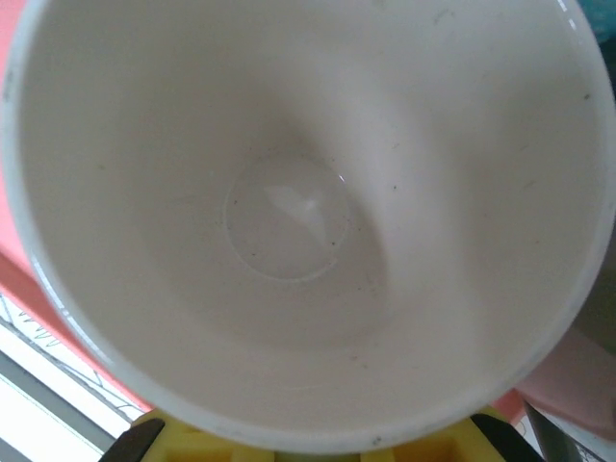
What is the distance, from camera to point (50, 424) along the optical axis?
161 mm

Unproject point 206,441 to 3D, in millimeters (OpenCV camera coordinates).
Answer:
(-16, 32, 57)

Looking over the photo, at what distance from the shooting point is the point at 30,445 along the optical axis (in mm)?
162

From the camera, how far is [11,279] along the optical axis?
0.155 m

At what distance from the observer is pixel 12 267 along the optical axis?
0.158 metres

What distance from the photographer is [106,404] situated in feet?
0.535

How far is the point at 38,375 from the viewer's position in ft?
0.526

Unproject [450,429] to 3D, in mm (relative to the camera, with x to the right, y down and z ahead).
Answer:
(22, 31, 58)

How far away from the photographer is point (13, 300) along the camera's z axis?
15.3cm

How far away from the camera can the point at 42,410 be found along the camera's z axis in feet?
0.528

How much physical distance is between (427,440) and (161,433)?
42 mm

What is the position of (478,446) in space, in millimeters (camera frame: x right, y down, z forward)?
(25, 32, 55)

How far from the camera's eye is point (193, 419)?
0.145 ft
